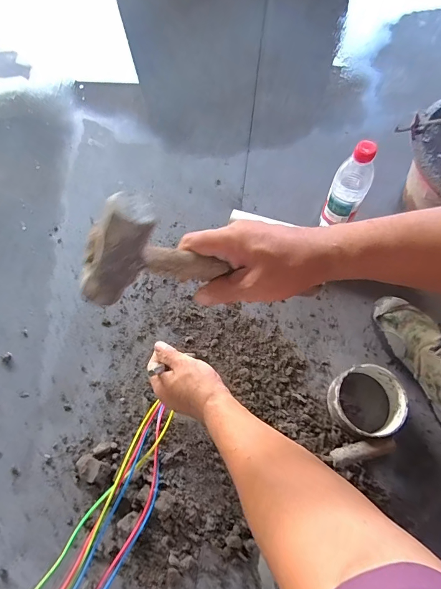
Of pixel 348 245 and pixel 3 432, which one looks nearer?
pixel 348 245

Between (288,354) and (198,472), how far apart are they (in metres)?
0.26

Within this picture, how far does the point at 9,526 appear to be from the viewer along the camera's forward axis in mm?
591

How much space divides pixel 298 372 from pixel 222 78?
80.4cm

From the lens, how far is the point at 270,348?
67.5 cm

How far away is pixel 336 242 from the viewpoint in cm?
30.6

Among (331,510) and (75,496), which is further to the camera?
(75,496)

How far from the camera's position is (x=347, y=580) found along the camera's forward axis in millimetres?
225

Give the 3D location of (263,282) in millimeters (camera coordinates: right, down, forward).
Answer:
(38, -11, 314)

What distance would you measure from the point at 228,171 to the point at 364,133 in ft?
1.16

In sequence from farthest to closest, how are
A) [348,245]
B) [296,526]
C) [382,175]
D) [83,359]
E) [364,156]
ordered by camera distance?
[382,175] > [83,359] > [364,156] > [348,245] > [296,526]

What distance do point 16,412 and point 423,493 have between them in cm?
71.2

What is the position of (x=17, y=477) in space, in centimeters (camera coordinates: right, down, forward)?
(-35.0, 31.5, 62.0)

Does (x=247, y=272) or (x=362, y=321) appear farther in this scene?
(x=362, y=321)

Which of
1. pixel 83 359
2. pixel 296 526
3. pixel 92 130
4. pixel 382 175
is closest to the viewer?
pixel 296 526

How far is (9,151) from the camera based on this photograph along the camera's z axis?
2.883ft

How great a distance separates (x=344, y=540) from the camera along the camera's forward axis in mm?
246

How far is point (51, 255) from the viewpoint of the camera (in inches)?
30.18

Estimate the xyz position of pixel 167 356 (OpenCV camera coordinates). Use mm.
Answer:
(-74, 86, 500)

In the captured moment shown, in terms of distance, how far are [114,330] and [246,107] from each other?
26.65 inches

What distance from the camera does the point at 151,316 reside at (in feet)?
2.33

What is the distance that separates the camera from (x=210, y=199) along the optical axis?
796 millimetres

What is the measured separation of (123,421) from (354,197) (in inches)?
22.66
